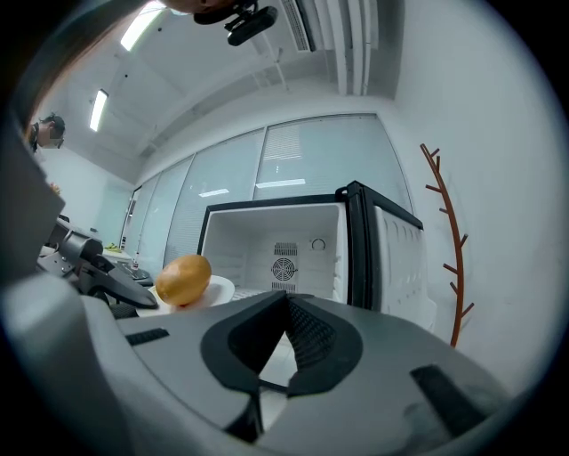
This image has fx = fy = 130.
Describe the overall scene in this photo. A gripper is in the foreground of a bright indoor room, facing an open, empty-looking fridge with a white interior. To the left is a brownish-yellow oval item on a white dish, with another mechanical arm nearby. Behind are frosted panels, and a brown branching stand is against the white wall on the right.
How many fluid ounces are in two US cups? Two US cups contain 16 US fluid ounces.
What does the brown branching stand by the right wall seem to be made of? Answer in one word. Wood
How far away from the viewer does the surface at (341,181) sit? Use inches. 30.5
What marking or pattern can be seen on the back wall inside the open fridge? There is a round, fan-like vent pattern with slotted grilles above and below it.
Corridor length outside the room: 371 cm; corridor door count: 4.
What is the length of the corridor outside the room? 371 cm
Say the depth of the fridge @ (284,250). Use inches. 18.6
